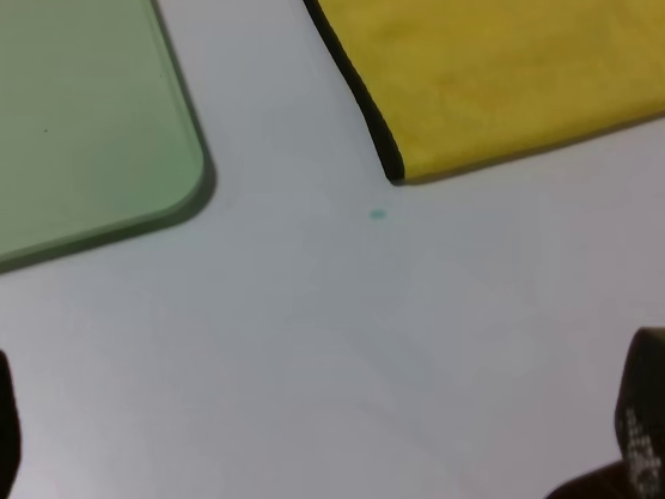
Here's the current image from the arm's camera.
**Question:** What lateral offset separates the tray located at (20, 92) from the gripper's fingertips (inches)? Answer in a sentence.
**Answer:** I need to move sideways to line up with the tray located at (20, 92), and the move is 6.1in to the left.

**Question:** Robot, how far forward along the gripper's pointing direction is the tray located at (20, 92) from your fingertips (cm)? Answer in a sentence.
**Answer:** The forward offset of the tray located at (20, 92) from the gripper's fingertips along the approach axis is 31.4cm.

